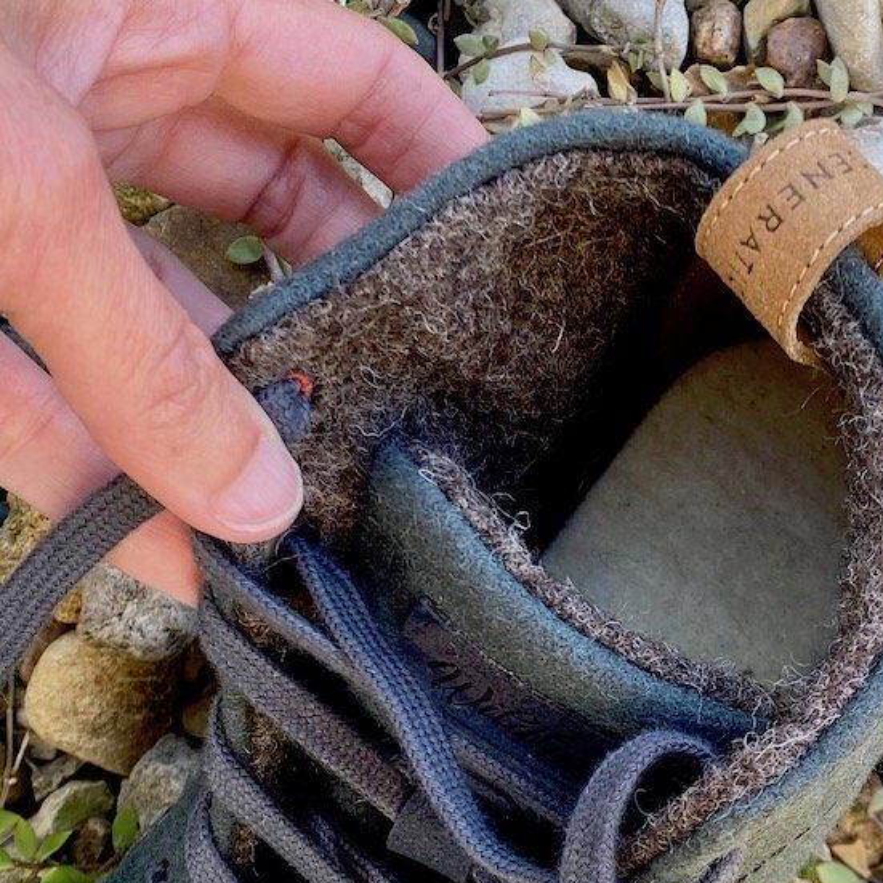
[request] the depth at the boot insole? Reply in plain English.
[reply] It's about 17.3 inches away.
[request] the depth at the spot at 701,334? Reply in plain English.
[reply] It's about 17.2 inches away.
[request] the depth at the spot at 430,221? Reply in plain English.
[reply] It's about 14.8 inches away.
